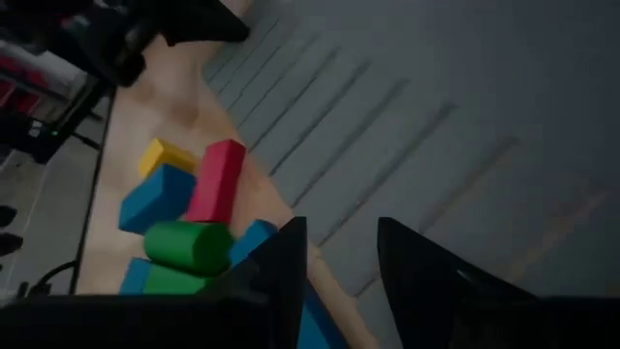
### Between the spot at x=170, y=122 and the green cylinder at x=189, y=245, which is nearer the lens?
the green cylinder at x=189, y=245

### Depth of the spot at x=461, y=87 from the viewer?
about 5.9 inches

### closer to camera: the spot at x=582, y=232 or the spot at x=569, y=66?
the spot at x=582, y=232

### how far is the spot at x=190, y=264 from the green cylinder at x=189, y=245 in real life
about 0.4 inches

### Quick one: depth of the spot at x=190, y=264?
about 7.6 inches

### Which would the camera see as farther away: the spot at x=427, y=253 or the spot at x=120, y=147?
the spot at x=120, y=147

### Give me the direct distance from the spot at x=170, y=122 to the spot at x=569, y=66.
about 13.2 inches

### Estimate the real-world distance between the spot at x=427, y=253 and the spot at x=120, y=147.
about 17.1 inches

